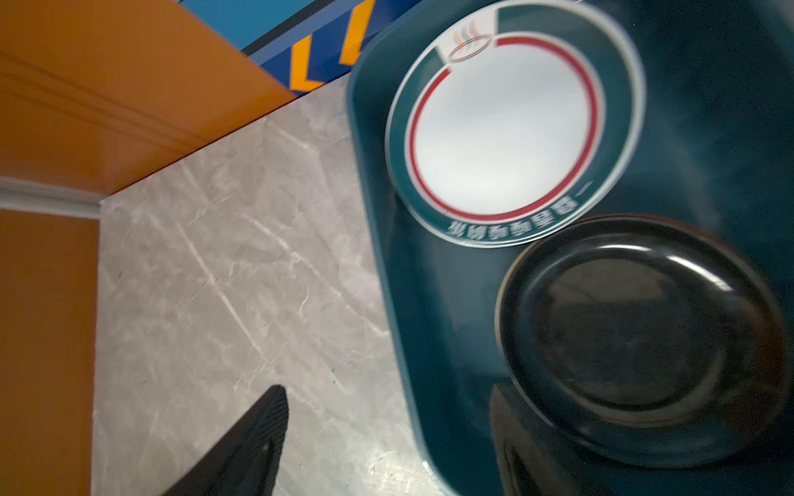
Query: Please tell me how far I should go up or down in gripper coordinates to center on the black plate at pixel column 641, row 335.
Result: Down by 4.8 centimeters.
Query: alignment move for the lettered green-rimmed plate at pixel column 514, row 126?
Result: Right by 10.0 centimeters, up by 6.5 centimeters.
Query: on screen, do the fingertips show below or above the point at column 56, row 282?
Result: Below.
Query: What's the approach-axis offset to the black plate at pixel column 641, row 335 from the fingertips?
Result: 8.1 centimeters.
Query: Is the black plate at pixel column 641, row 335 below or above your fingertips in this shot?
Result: Above.
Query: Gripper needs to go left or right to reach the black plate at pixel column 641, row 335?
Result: Right.
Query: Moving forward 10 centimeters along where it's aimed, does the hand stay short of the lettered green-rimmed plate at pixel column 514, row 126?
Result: Yes.
